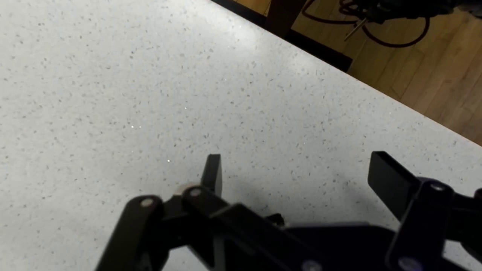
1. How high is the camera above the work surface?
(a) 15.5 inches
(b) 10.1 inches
(b) 10.1 inches
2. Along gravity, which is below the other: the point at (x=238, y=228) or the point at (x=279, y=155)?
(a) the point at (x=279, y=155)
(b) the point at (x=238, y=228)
(a) the point at (x=279, y=155)
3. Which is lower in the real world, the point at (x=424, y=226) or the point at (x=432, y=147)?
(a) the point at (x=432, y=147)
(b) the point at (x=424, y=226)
(a) the point at (x=432, y=147)
